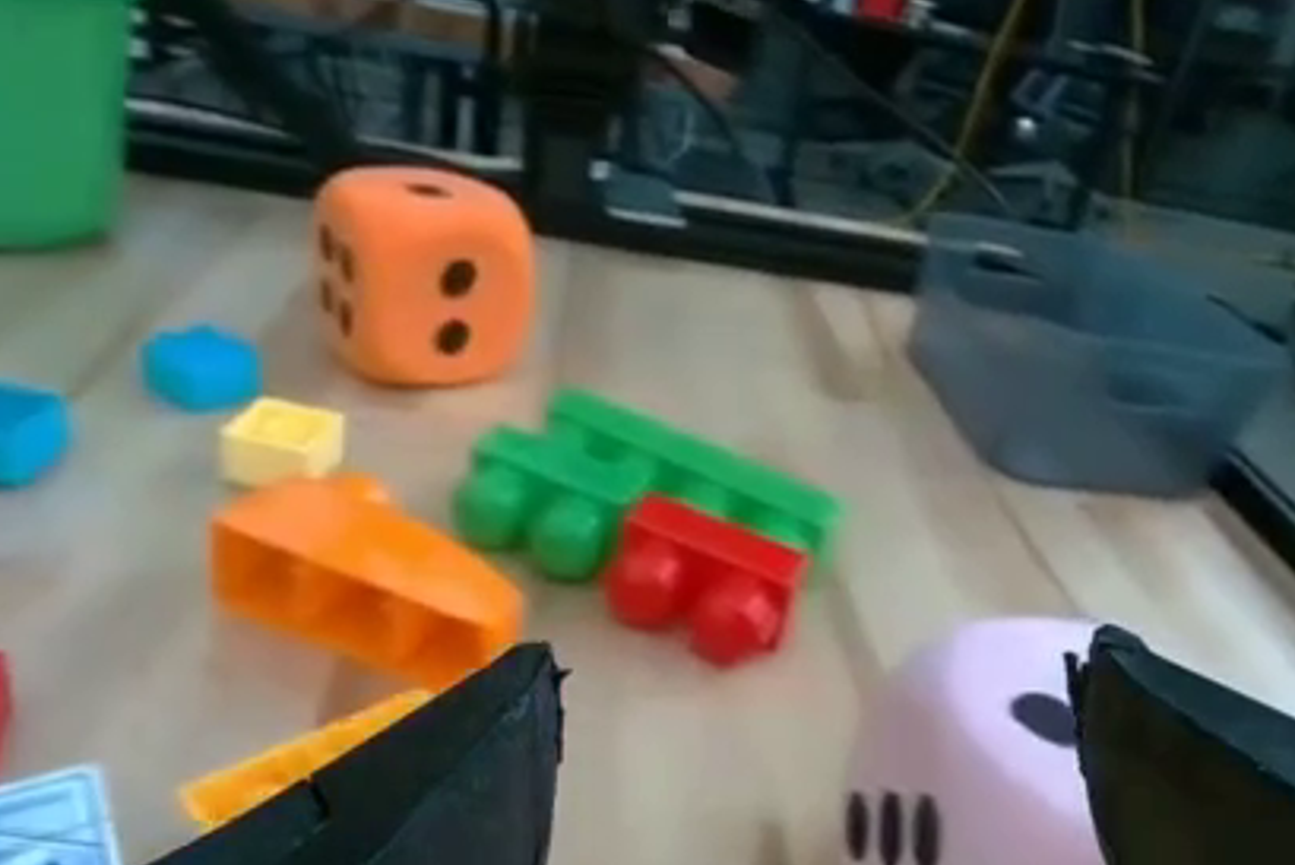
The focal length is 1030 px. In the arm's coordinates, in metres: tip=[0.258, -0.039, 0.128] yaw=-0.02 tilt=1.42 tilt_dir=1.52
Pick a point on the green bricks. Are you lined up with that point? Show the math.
Green bricks: at (631, 476)
Going straight down, the gripper lands: below the image
Error right in the image ≈ -0.033 m
Error up in the image ≈ 0.247 m
Image right, in the arm's axes = (cos(yaw), sin(yaw)) = (cos(-0.02), sin(-0.02)) = (1.000, -0.020)
Image up, in the arm's axes = (-sin(yaw), cos(yaw)) = (0.020, 1.000)
Move = error right × image right + error up × image up = -0.033 × (1.000, -0.020) + 0.247 × (0.020, 1.000) = (-0.028, 0.248) m
Target = tip + move = (0.258, -0.039) + (-0.028, 0.248) = (0.230, 0.209) m
Distance to move = √((-0.028)² + 0.248²) = 0.250 m
Lined up (within 0.02 m)? 0.250 ≥ 0.02, so no
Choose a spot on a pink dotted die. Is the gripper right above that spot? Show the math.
Pink dotted die: at (1036, 841)
Going straight down, the gripper lands: below the image
Error right in the image ≈ 0.059 m
Error up in the image ≈ 0.056 m
Image right, in the arm's axes = (cos(yaw), sin(yaw)) = (cos(-0.02), sin(-0.02)) = (1.000, -0.020)
Image up, in the arm's axes = (-sin(yaw), cos(yaw)) = (0.020, 1.000)
Move = error right × image right + error up × image up = 0.059 × (1.000, -0.020) + 0.056 × (0.020, 1.000) = (0.060, 0.055) m
Target = tip + move = (0.258, -0.039) + (0.060, 0.055) = (0.318, 0.016) m
Distance to move = √(0.060² + 0.055²) = 0.081 m
Lined up (within 0.02 m)? 0.081 ≥ 0.02, so no
